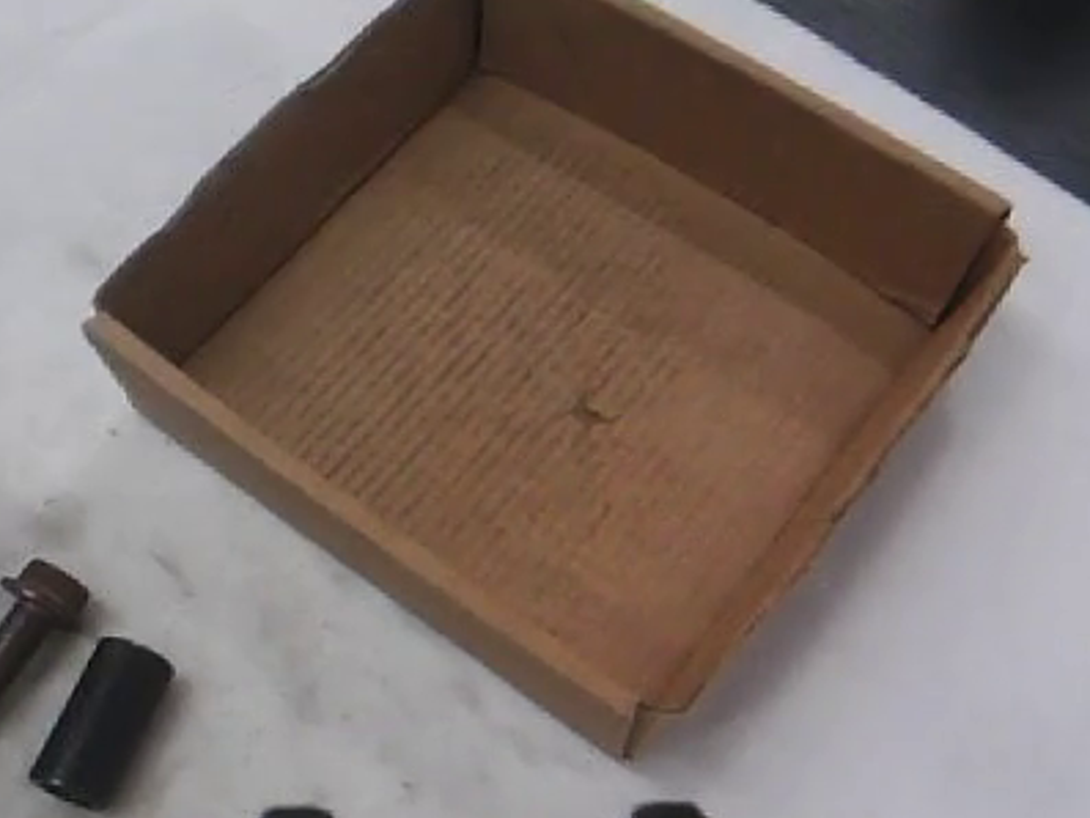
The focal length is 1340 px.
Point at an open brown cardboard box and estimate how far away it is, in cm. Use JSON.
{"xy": [350, 520], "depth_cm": 27.9}
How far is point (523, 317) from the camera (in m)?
0.344
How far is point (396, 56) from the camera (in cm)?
35.2
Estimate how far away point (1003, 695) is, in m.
0.305
